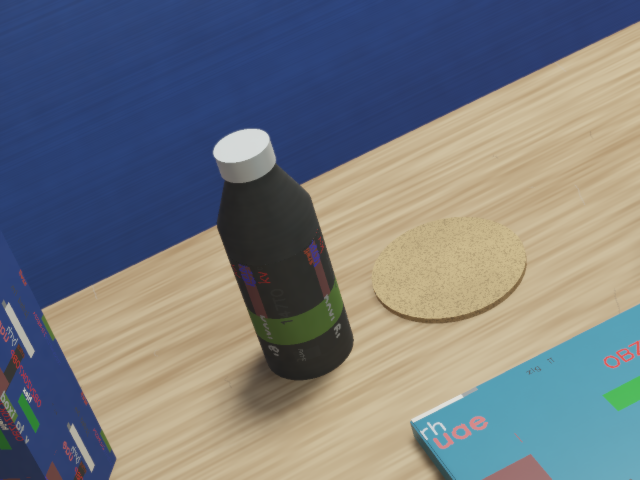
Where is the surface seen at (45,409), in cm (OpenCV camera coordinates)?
(-13.8, 8.5, 60.6)

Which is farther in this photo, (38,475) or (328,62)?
(328,62)

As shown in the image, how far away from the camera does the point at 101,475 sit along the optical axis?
658mm

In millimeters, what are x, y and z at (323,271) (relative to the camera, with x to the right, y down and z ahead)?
(2, 17, 661)

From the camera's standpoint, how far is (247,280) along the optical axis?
653 mm

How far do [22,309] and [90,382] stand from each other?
0.152m

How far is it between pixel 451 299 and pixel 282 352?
10.6cm

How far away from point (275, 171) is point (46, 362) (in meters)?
0.152

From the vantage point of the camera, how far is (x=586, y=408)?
607mm

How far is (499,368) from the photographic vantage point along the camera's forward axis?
2.169 ft

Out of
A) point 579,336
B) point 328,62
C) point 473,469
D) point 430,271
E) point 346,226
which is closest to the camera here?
point 473,469

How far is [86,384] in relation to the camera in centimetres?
73.5

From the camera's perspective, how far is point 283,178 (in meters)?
0.635

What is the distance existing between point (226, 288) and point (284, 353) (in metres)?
0.108

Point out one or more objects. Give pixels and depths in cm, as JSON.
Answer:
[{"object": "bottle", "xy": [280, 260], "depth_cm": 63.9}]

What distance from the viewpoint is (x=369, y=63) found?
1.066 meters

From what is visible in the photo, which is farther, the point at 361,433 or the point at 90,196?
the point at 90,196

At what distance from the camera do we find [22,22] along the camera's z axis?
0.915 m
